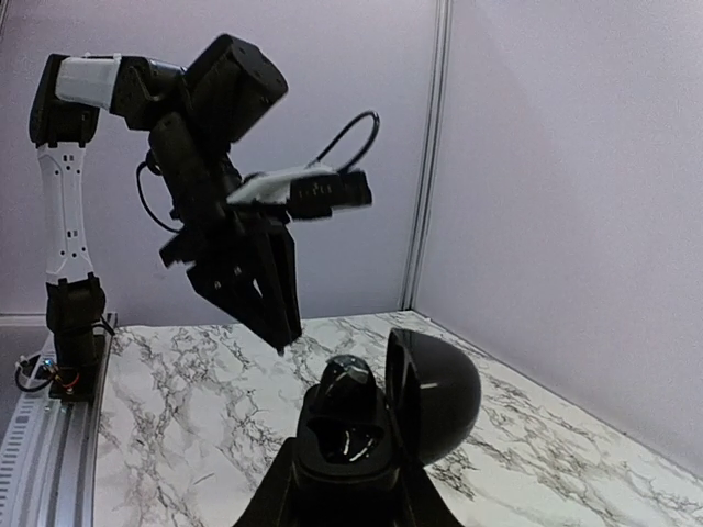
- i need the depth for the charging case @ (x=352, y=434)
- 2.9 inches
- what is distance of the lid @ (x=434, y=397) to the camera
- 2.7 inches
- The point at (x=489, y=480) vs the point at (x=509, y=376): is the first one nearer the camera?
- Yes
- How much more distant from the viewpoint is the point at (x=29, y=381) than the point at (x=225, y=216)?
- 6.7 inches
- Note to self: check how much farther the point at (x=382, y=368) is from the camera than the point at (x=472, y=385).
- 22.7 inches
